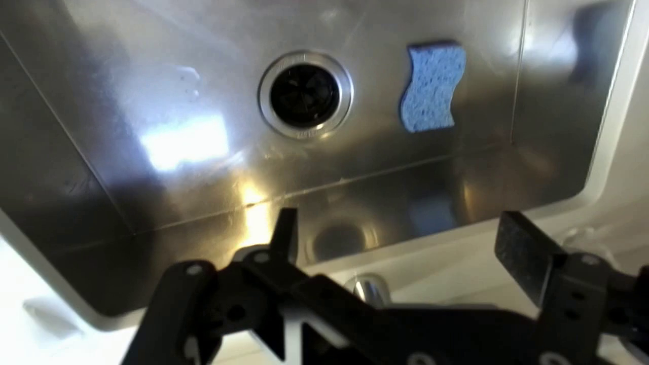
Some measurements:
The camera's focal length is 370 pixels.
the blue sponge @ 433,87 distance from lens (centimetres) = 46.7
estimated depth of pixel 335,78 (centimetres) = 45.9
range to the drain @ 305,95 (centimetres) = 46.8
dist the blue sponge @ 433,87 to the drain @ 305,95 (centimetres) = 16.1
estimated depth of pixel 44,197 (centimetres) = 44.2
